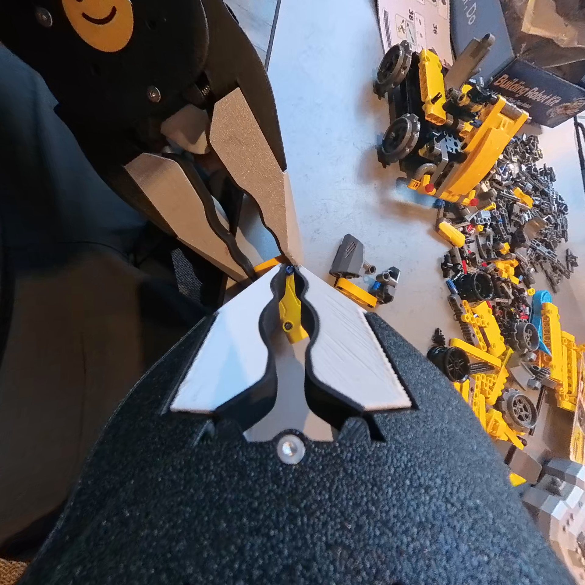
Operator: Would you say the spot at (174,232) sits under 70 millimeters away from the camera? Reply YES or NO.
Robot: NO
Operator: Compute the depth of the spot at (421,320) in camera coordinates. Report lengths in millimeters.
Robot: I'd estimate 231 millimeters.
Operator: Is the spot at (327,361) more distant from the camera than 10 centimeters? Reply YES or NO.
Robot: NO
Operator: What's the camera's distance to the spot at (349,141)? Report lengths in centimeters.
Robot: It's 23.3 centimeters away.
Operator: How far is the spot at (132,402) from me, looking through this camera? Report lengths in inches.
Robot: Somewhere near 2.5 inches.
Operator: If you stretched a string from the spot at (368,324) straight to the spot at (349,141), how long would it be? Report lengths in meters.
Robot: Somewhere around 0.212 meters.
